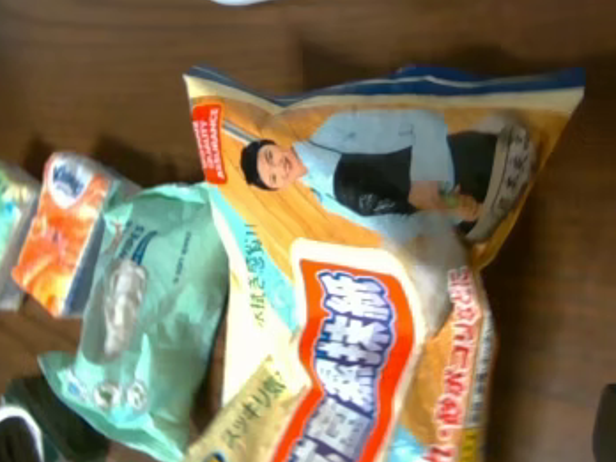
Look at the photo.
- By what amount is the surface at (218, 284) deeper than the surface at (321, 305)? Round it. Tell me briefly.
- 5cm, approximately.
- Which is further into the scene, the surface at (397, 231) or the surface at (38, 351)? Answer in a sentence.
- The surface at (38, 351), it's more distant.
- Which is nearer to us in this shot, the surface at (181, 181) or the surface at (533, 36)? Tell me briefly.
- The surface at (533, 36).
